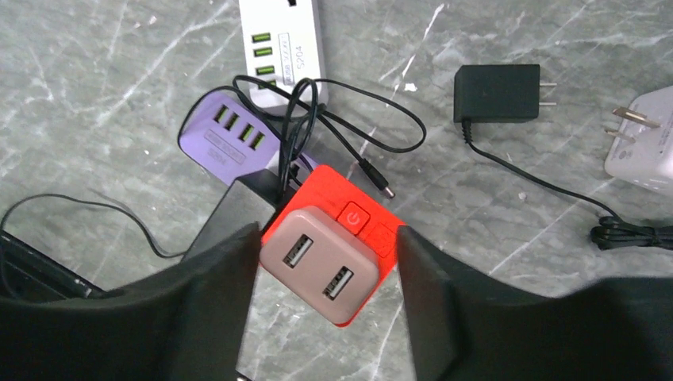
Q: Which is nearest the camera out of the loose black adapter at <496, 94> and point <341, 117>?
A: the loose black adapter at <496, 94>
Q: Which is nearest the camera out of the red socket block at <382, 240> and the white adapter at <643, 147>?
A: the red socket block
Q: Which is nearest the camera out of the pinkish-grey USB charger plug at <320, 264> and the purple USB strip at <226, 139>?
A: the pinkish-grey USB charger plug
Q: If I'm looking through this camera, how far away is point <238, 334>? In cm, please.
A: approximately 12 centimeters
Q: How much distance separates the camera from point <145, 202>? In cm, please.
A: approximately 27 centimeters
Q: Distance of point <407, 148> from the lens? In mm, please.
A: approximately 250 millimeters
